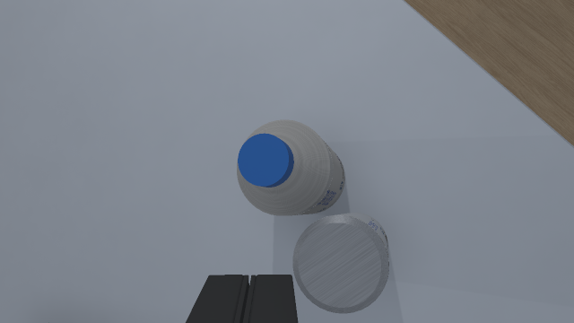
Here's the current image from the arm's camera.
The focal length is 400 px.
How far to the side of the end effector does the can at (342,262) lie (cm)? Right: 3.8 cm.
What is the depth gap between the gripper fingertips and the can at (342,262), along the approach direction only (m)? Approx. 0.109 m.
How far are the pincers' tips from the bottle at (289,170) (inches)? Approx. 5.1 in.
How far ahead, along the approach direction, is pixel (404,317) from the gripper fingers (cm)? Approx. 20.4 cm.
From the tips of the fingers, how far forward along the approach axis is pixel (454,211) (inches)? Approx. 8.8 in.
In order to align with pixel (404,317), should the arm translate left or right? Right.
